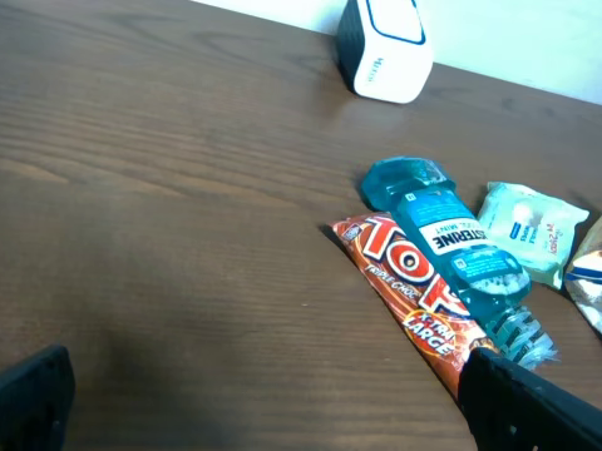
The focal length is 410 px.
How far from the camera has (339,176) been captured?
34.9cm

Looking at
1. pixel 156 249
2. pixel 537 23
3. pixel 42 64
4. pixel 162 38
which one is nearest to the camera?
pixel 156 249

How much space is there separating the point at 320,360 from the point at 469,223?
0.150m

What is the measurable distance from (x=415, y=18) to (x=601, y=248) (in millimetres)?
310

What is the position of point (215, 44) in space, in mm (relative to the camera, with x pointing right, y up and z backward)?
(-93, 196, -432)

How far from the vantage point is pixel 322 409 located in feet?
0.687

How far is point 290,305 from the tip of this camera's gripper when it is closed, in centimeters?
15.0

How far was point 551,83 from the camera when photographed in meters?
0.701

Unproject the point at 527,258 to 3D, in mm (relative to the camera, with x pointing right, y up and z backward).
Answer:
(164, -24, -311)

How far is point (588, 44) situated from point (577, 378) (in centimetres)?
58.9

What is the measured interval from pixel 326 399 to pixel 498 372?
0.482 ft

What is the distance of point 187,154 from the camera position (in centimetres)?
30.1

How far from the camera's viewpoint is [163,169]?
281mm

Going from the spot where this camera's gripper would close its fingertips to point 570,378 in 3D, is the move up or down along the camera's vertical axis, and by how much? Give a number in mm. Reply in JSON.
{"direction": "down", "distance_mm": 69}

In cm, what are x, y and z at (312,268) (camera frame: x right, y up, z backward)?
(0.7, -2.8, -26.9)

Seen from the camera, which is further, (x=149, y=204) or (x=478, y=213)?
(x=478, y=213)

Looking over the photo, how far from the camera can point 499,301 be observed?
0.865ft

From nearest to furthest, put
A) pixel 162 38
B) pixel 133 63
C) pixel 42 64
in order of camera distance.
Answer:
1. pixel 42 64
2. pixel 133 63
3. pixel 162 38

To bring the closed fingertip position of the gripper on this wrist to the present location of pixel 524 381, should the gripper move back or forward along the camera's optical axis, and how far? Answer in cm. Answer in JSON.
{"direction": "back", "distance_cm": 1.8}

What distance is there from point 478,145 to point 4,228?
46.2 centimetres

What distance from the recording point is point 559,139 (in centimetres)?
58.0

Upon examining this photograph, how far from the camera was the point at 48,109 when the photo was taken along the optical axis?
28.0 centimetres

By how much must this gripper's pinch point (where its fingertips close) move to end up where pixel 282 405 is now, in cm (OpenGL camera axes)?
(0.0, -5.6, -10.8)

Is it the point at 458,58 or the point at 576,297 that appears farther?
the point at 458,58

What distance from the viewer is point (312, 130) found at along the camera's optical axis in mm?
383

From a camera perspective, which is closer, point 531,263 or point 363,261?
point 363,261

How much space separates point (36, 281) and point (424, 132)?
0.399 m
